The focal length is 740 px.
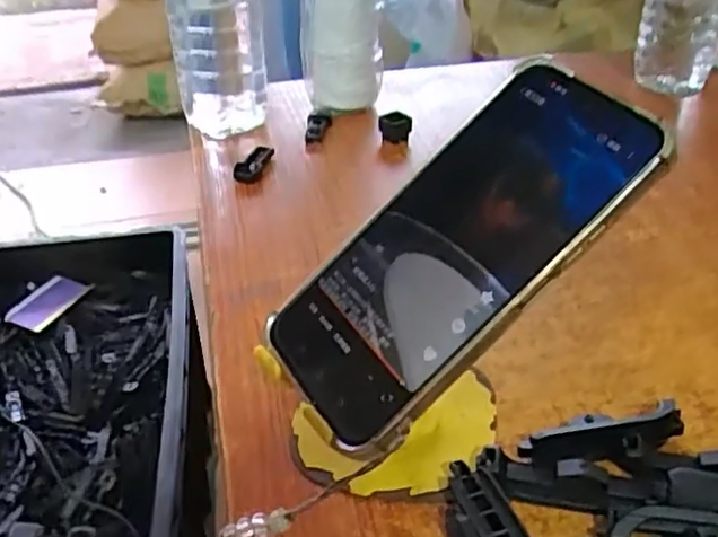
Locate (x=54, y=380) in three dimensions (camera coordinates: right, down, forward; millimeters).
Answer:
(-347, 128, 844)

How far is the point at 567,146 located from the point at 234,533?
20.0cm

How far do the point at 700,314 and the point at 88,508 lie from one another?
576 millimetres

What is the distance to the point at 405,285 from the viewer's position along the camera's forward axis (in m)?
0.29

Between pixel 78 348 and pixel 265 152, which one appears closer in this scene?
pixel 265 152

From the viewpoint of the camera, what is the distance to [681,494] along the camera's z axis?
29.5cm

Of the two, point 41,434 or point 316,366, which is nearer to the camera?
point 316,366

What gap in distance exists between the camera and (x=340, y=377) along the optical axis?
0.957 ft

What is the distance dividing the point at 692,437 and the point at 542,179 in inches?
5.64

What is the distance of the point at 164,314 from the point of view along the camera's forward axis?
94.4cm

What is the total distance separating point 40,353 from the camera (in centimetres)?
90.5

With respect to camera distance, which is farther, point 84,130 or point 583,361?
point 84,130

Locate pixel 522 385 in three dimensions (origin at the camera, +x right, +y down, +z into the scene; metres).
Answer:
(0.081, 0.058, 0.366)

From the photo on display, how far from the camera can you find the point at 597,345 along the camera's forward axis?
0.39 meters

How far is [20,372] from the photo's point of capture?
87.7 cm

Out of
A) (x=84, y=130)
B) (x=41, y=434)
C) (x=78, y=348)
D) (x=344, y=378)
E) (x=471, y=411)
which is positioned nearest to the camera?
(x=344, y=378)

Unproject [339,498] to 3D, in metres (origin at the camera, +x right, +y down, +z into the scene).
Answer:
(-0.008, 0.097, 0.312)

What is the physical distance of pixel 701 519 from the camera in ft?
0.93

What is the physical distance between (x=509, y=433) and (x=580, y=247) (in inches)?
4.34

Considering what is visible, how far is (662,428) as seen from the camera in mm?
325

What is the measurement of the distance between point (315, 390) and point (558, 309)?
17.8 cm

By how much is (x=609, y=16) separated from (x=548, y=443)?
2.768ft

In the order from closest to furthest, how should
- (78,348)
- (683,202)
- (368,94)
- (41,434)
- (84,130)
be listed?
1. (683,202)
2. (368,94)
3. (41,434)
4. (78,348)
5. (84,130)
